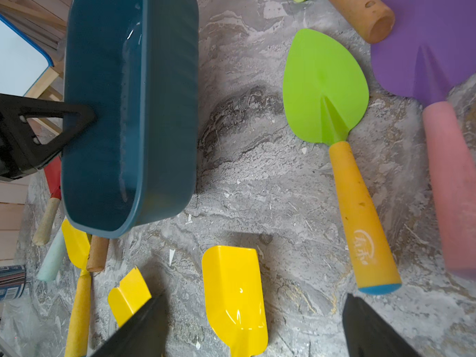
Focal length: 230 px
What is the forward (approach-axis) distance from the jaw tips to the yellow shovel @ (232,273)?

Roughly 0.098 metres

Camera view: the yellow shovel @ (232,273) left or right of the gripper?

Left

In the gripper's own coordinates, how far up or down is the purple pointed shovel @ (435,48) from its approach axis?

0.090 metres up

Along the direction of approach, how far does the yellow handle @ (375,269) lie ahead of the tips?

Roughly 0.041 metres

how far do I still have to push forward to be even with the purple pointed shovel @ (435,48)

Roughly 0.130 metres

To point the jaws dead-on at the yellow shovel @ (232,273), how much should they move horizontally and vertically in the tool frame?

0.025 metres left, 0.090 metres down

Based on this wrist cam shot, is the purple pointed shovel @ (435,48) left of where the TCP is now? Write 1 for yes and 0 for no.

0

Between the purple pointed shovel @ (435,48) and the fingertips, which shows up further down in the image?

The fingertips

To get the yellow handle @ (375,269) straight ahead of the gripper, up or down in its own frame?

Down

